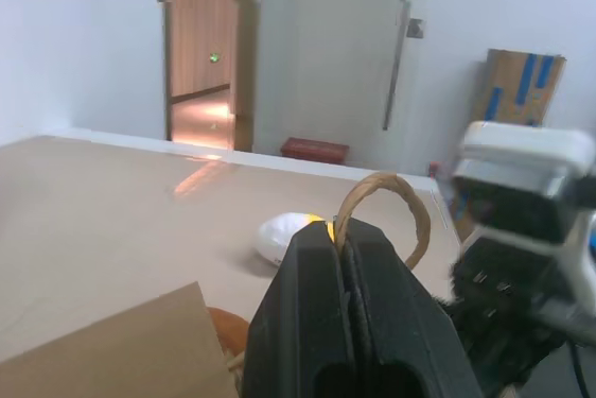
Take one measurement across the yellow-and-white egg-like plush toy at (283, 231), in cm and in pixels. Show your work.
Real span ≈ 6.1 cm
Endpoints: (260, 254), (302, 213)
Span in pixels = √((302 - 260)² + (254 - 213)²) = 59 px
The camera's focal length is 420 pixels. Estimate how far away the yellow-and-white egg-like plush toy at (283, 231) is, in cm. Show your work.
Distance from the camera = focal length · real span / span in pixels = 420 · 6.1 / 59 = 43.4 cm
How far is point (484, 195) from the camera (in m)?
0.16
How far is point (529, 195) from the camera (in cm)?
14.7
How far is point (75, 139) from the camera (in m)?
0.82
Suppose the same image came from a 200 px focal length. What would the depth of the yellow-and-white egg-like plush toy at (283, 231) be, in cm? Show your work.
Distance from the camera = focal length · real span / span in pixels = 200 · 6.1 / 59 = 20.7 cm
